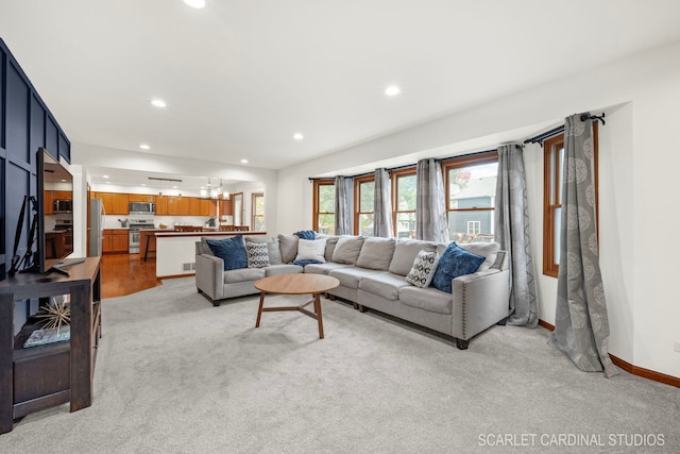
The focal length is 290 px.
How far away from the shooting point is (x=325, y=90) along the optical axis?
298cm

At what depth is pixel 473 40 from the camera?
2119mm

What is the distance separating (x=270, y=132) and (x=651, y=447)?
15.2 feet

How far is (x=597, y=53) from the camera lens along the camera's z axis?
7.42 ft

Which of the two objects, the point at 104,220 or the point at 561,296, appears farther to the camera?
the point at 104,220

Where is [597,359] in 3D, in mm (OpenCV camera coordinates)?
(2047, 1055, 2330)

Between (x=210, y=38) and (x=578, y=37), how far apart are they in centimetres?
262

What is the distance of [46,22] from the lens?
1.96 metres

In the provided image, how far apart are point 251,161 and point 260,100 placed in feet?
10.8

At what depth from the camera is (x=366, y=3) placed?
1769 mm

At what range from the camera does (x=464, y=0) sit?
1.74 metres

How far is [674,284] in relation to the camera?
214 centimetres

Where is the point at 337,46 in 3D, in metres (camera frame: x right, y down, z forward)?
(-0.02, -1.36, 2.21)

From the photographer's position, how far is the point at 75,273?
2.07 metres

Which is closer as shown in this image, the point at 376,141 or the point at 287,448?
the point at 287,448

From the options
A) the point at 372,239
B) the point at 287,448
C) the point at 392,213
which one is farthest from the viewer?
the point at 392,213

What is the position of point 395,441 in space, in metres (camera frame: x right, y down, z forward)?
(0.30, 1.14, 1.56)

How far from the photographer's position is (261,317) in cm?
351

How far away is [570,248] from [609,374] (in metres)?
0.99

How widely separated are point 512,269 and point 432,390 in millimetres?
2074

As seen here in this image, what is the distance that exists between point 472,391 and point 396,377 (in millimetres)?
516

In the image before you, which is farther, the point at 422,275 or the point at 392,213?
the point at 392,213

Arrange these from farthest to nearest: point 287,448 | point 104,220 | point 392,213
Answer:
point 104,220
point 392,213
point 287,448
